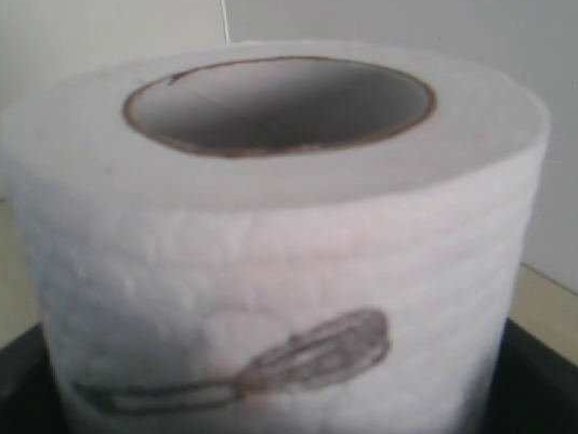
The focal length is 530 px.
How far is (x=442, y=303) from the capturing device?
0.07 metres

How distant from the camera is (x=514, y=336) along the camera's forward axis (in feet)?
0.28

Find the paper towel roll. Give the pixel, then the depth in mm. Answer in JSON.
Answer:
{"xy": [273, 265], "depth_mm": 57}

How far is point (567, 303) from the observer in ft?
1.59

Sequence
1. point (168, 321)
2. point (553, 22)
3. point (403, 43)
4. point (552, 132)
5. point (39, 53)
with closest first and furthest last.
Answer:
point (168, 321)
point (553, 22)
point (552, 132)
point (403, 43)
point (39, 53)

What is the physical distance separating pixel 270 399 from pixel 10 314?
1.699ft

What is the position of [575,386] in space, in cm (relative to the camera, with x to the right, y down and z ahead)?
(3.9, 2.3, 7.5)

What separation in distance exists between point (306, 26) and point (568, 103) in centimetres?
28.8

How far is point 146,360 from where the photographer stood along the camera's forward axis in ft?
0.21

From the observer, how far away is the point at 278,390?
63 mm

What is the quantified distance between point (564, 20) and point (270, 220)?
1.326 ft

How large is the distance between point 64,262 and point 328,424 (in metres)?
0.04

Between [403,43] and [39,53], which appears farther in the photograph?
[39,53]

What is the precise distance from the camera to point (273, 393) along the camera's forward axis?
0.06 meters

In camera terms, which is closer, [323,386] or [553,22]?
[323,386]

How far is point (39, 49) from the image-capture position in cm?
57.1

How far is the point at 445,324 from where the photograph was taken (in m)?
0.07

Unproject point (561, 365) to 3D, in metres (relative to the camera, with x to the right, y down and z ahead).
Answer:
(0.039, 0.021, 0.080)
